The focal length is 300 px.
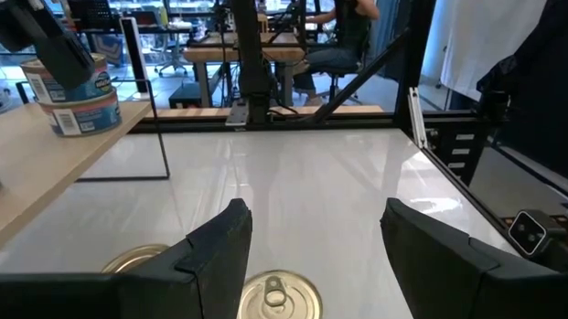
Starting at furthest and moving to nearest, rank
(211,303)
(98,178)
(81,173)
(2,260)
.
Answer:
(98,178) > (2,260) > (81,173) > (211,303)

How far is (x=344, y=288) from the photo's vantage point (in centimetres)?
34.1

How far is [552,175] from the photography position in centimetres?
204.0

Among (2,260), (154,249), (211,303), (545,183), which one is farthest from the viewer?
(545,183)

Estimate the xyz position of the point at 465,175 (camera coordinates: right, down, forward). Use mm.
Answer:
(506, 43, 814)

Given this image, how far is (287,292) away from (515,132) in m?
2.86

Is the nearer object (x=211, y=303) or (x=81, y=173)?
(x=211, y=303)

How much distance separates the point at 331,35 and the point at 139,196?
89.09 inches

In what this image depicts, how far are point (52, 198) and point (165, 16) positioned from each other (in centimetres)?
383.0

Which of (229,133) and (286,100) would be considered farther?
(286,100)

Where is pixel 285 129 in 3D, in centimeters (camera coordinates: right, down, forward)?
(0.5, -7.6, 74.9)

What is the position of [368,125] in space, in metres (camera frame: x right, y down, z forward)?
(0.215, -0.086, 0.754)

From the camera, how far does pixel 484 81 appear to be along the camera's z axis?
0.75 meters

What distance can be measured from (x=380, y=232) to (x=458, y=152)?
0.50 m

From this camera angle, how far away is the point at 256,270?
0.37 meters

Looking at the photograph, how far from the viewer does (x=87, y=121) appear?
0.36 m

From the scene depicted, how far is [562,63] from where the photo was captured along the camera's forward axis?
195.3 cm

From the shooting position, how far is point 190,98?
2.19 meters

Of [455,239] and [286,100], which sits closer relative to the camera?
[455,239]

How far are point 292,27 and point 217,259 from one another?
8.274 ft

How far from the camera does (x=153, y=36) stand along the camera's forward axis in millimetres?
3671

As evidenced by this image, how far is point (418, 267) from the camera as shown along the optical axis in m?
0.08

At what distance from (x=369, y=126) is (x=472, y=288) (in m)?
0.73
